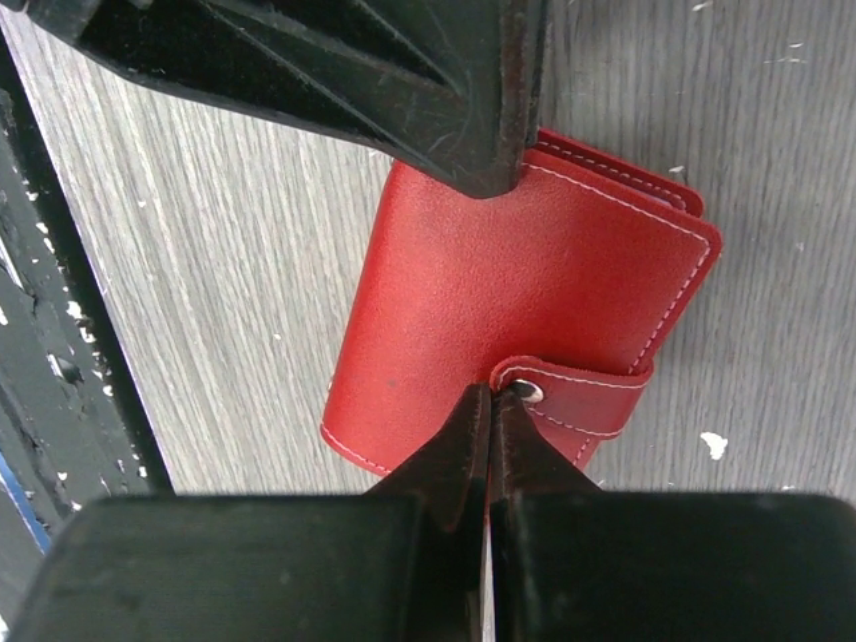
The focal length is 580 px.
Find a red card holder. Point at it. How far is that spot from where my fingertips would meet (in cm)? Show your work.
Where the fingertips would meet: at (488, 398), depth ≈ 14.9 cm
Red card holder: at (528, 286), depth ≈ 13.6 cm
Ahead = object depth - fingertip depth = 13.6 - 14.9 = -1.3 cm
Right of the fingertips ≈ 1.0 cm
Down from the fingertips ≈ -2.8 cm
Distance = √(ahead² + right² + down²) = √((-1.3)² + 1.0² + (-2.8)²) = 3.2 cm
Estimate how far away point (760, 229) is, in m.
0.142
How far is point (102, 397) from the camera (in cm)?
20.1
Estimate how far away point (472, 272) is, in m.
0.138
